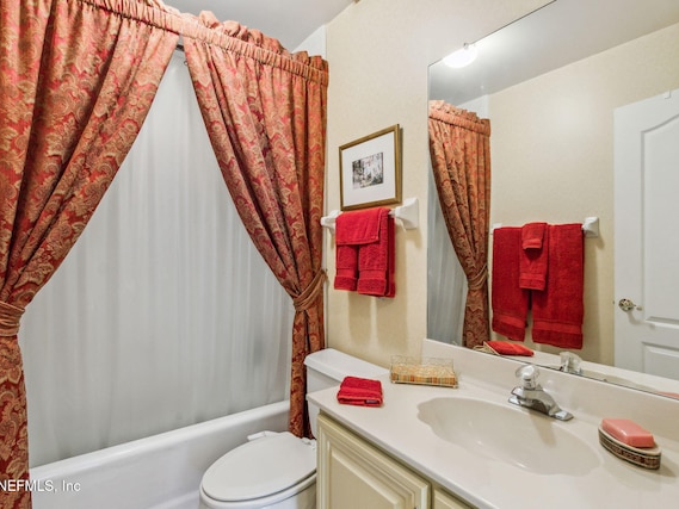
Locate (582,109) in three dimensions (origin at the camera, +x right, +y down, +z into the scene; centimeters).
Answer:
(67, -40, 96)

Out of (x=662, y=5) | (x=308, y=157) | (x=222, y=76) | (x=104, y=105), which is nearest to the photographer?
(x=662, y=5)

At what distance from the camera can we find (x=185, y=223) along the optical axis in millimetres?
1582

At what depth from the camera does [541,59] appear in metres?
1.04

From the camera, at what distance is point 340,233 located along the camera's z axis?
5.24 ft

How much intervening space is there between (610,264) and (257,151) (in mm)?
1395

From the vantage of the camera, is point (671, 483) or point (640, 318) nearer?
point (671, 483)

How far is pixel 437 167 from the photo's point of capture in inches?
52.1

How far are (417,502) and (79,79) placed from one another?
172 centimetres

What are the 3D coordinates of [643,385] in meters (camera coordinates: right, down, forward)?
(0.75, 0.33, 0.86)

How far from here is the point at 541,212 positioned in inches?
41.2

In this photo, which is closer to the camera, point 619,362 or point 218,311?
point 619,362

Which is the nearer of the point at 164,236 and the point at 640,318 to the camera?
the point at 640,318

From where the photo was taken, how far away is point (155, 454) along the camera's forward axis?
1.39 meters

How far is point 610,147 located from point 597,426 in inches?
28.6

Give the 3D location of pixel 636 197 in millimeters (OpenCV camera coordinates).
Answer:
(743, -144, 866)

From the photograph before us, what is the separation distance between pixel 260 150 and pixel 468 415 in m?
1.38

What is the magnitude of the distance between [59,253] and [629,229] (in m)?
1.77

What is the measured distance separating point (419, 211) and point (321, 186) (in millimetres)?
661

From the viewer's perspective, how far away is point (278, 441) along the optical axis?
1.46m

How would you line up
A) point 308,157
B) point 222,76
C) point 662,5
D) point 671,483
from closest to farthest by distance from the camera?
1. point 671,483
2. point 662,5
3. point 222,76
4. point 308,157

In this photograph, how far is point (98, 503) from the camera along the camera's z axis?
4.17ft

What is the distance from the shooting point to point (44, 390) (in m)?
1.29
